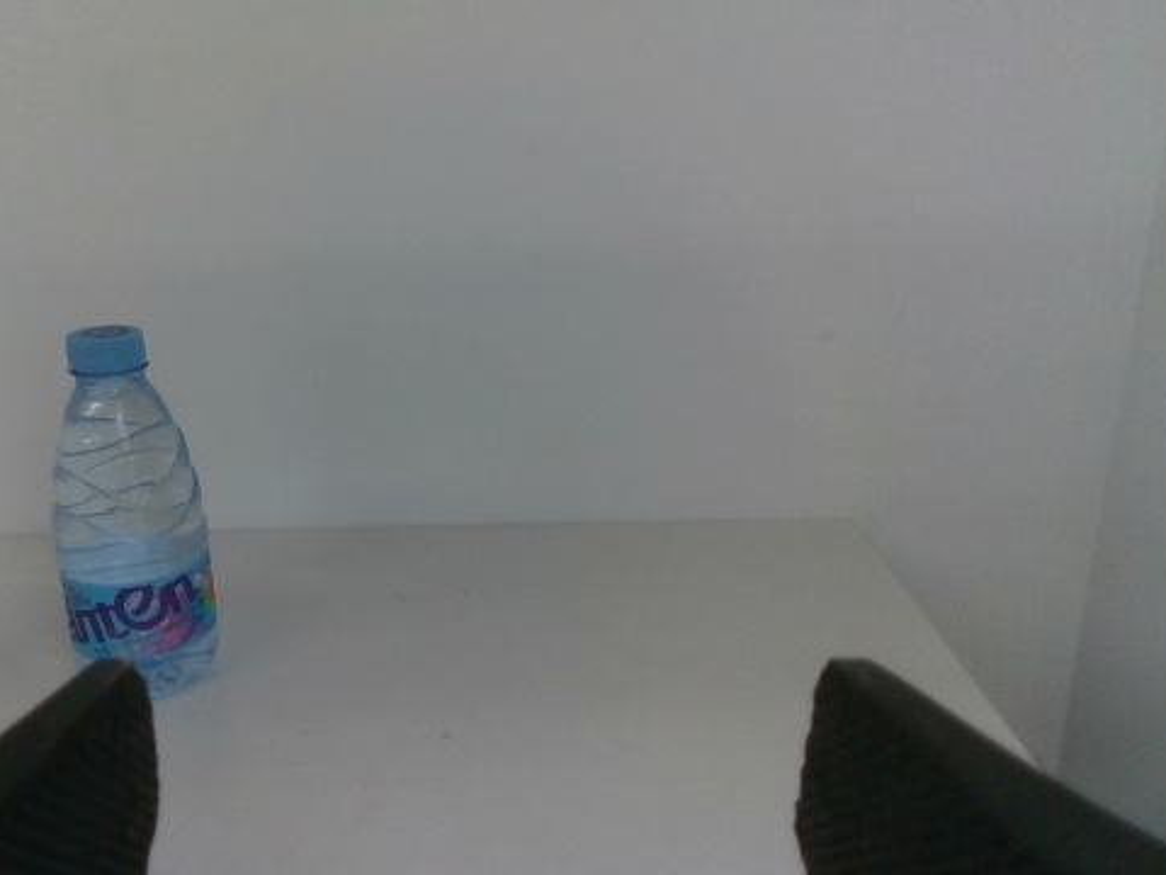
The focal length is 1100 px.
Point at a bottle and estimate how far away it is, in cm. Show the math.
Pixel: (129, 526)
Edges: (97, 327), (157, 698)
Size in the image = sqrt((157 - 97)**2 + (698 - 327)**2) = 376 px
Real size ~ 16.5 cm
Distance from the camera = focal length * real size / size in the image = 1100 * 16.5 / 376 = 48.3 cm
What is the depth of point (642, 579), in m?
0.59
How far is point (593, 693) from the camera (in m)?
0.48
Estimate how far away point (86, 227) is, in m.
0.61
